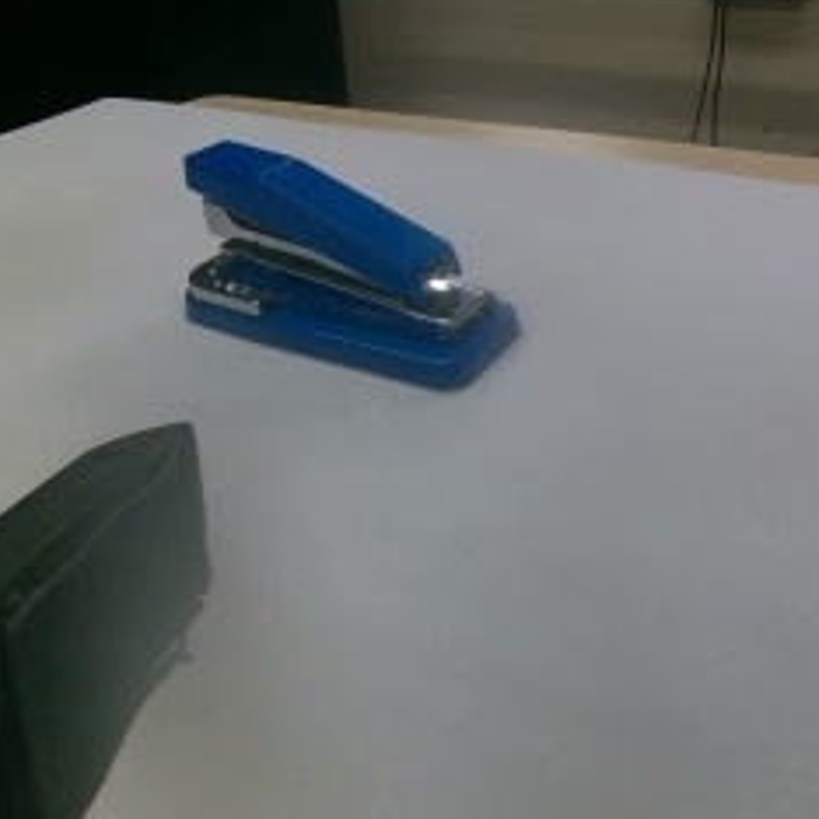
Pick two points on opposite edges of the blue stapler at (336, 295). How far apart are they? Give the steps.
Physical size ≈ 5.8 cm
Endpoints: (320, 355), (365, 197)
Size in the image = sqrt((365 - 320)^2 + (355 - 197)^2) = 164 px
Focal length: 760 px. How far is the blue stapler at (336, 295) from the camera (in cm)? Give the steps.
Depth = focal length * physical size / size in the image = 760 * 5.8 / 164 = 26.9 cm
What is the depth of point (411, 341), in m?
0.26
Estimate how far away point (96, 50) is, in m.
0.93
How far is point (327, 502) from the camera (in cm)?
21.4
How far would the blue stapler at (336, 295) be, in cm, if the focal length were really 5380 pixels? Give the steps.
Depth = focal length * physical size / size in the image = 5380 * 5.8 / 164 = 190.3 cm
